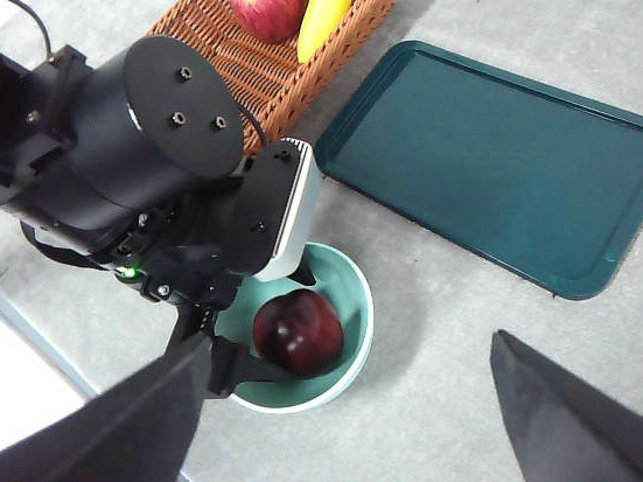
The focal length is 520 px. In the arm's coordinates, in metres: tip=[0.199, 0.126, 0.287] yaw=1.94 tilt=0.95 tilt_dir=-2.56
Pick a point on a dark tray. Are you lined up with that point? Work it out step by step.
Dark tray: pixel (498, 159)
Going straight down, the gripper lands at: (461, 475)
Error right in the picture ~ 0.056 m
Error up in the picture ~ 0.234 m
Picture right, in the arm's axes = (cos(yaw), sin(yaw)) = (cos(1.94), sin(1.94)) = (-0.361, 0.933)
Picture up, in the arm's axes = (-sin(yaw), cos(yaw)) = (-0.933, -0.361)
Move = error right * picture right + error up * picture up = 0.056 * (-0.361, 0.933) + 0.234 * (-0.933, -0.361) = (-0.239, -0.032) m
New position = tip + move = (0.199, 0.126) + (-0.239, -0.032) = (-0.040, 0.094) m
Length of the move = sqrt((-0.239)**2 + (-0.032)**2) = 0.241 m
Lined up (within 0.02 m)? 0.241 >= 0.02, so no
